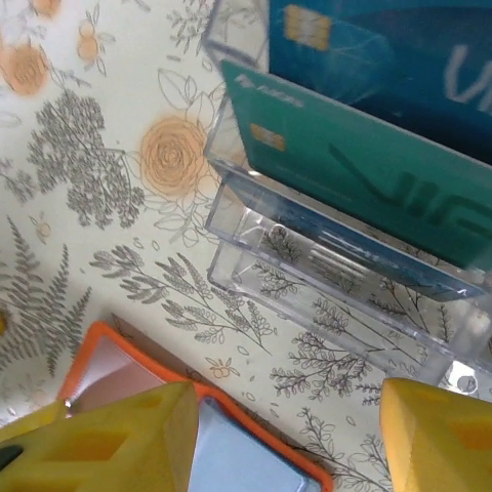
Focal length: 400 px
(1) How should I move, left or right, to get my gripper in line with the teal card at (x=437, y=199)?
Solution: Right.
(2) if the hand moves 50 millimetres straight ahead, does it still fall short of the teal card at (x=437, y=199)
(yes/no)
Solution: No.
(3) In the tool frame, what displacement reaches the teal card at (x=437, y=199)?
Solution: Right: 37 millimetres / up: 40 millimetres / forward: 25 millimetres.
